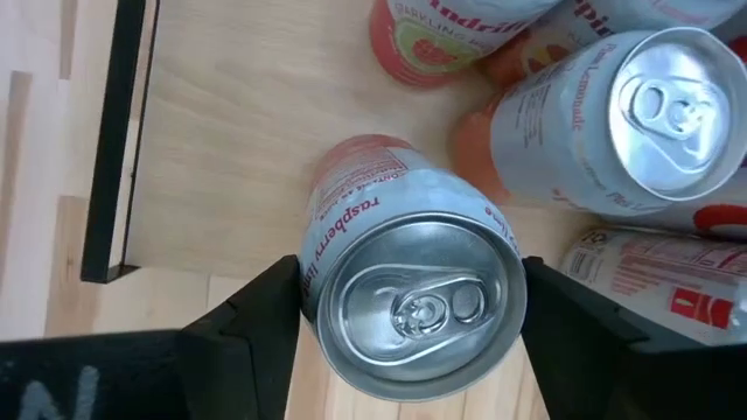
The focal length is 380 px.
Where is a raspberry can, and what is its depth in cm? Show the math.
Location: (402, 274)
Edge pixels: (338, 373), (464, 181)
Apparent size = sqrt((464 - 338)^2 + (373 - 181)^2) = 230 px
Physical size: about 5.8 cm
Distance from the camera = focal length * physical size / apparent size = 380 * 5.8 / 230 = 9.6 cm
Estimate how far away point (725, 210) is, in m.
0.161
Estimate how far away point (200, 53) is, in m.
0.204
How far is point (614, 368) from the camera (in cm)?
6.6
